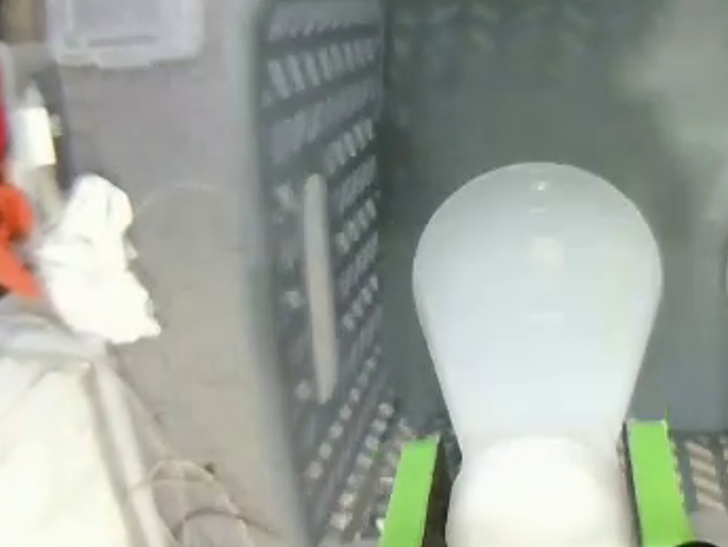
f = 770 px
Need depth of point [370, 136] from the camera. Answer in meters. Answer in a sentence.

Point [370, 136] sits 0.30 m from the camera.

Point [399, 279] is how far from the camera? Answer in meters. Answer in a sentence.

The estimated depth of point [399, 279] from the camera is 0.34 m.

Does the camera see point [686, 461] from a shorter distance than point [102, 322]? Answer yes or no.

Yes.

